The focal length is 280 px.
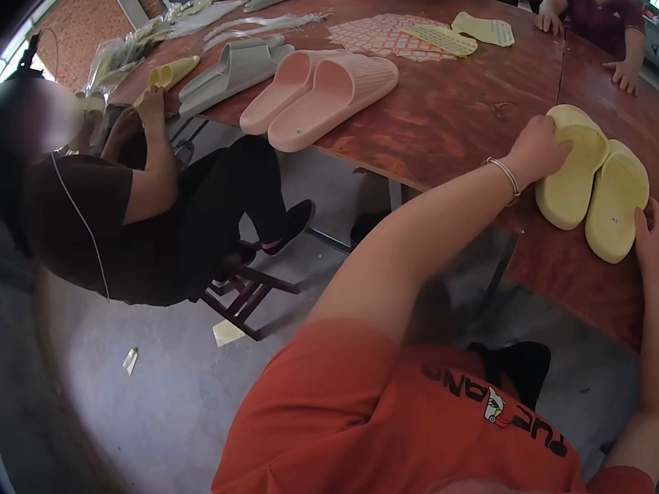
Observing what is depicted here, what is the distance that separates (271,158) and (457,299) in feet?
2.503

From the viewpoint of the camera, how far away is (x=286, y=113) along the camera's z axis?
0.397 meters

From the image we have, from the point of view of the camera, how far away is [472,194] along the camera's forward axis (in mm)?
239

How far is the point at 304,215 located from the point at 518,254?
0.800m

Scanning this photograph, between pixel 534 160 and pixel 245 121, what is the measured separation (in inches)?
16.52

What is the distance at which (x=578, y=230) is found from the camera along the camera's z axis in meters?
0.249

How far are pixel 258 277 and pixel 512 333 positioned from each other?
3.142 ft

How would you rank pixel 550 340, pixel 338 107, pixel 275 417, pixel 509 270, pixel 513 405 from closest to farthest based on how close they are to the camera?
pixel 275 417, pixel 513 405, pixel 509 270, pixel 338 107, pixel 550 340

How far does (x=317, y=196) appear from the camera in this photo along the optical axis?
3.939 ft

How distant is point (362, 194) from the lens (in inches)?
51.44

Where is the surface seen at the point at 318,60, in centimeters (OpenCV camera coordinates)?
(-3.2, -30.4, 39.1)

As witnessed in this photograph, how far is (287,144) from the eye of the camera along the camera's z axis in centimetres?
38.8

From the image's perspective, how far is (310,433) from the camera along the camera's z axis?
0.134 m

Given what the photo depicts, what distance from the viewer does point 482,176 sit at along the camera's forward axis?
242 mm

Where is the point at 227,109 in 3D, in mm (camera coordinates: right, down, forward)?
(-214, -277, 499)

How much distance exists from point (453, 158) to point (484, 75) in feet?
0.720

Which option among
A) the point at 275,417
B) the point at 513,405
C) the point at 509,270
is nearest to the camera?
the point at 275,417

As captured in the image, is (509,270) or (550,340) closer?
(509,270)

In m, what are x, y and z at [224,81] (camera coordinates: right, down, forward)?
(-0.246, -0.363, 0.520)

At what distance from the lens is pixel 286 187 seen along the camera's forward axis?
1.283 meters

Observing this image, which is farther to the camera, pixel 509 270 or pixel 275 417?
pixel 509 270

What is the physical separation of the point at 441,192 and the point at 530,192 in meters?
0.144
